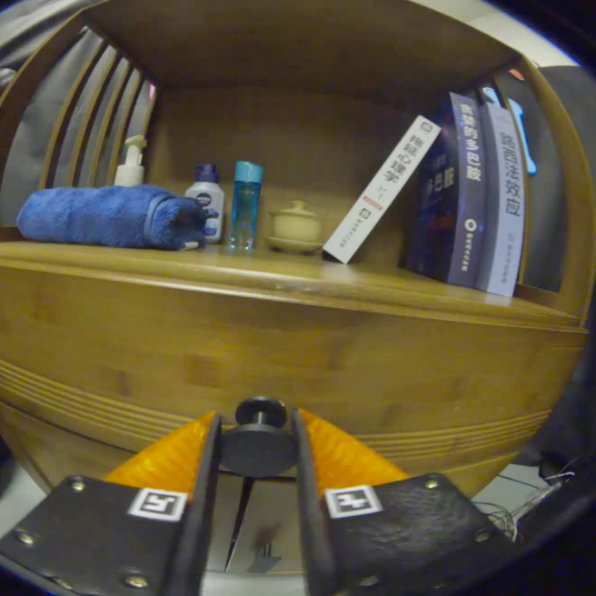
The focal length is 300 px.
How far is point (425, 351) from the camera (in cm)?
14.2
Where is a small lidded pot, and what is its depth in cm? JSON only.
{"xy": [296, 223], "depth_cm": 36.3}
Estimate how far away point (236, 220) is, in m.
0.391
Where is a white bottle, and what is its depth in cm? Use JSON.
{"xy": [207, 198], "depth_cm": 39.4}
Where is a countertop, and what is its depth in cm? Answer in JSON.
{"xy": [297, 277], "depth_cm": 14.9}
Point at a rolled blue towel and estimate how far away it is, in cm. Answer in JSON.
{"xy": [107, 216], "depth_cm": 20.1}
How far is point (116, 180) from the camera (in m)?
0.368
